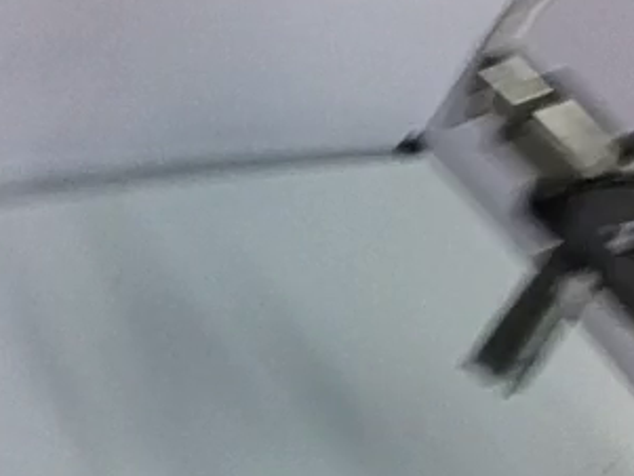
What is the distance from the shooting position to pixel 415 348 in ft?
1.979

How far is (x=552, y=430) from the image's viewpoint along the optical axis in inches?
23.65

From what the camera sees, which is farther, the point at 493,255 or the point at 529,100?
the point at 493,255

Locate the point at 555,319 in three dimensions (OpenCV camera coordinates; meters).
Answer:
(0.071, 0.023, 0.204)

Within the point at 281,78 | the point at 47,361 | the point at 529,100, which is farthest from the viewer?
the point at 281,78

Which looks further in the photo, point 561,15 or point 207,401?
point 561,15

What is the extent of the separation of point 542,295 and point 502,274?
565mm

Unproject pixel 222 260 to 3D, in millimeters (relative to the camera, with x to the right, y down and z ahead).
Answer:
(-77, 18, 582)

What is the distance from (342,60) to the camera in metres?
0.727

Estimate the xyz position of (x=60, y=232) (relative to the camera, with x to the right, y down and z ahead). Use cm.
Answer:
(-19.8, -0.7, 53.0)

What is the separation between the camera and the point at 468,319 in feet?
2.194

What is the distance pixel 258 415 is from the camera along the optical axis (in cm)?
48.2

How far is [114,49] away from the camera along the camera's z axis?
55.2 centimetres

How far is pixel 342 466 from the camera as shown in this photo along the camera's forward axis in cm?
47.9

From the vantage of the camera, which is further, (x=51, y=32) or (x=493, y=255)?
(x=493, y=255)

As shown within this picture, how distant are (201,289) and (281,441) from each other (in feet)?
0.460

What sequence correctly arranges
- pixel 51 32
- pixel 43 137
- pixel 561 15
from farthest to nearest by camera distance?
1. pixel 561 15
2. pixel 43 137
3. pixel 51 32

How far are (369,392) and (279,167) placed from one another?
0.271 metres

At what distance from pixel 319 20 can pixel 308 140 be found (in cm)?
16.7

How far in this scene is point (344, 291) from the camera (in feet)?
2.035

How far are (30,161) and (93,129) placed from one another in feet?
0.201

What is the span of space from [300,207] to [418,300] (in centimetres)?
14.2

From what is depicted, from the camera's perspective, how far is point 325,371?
0.538m
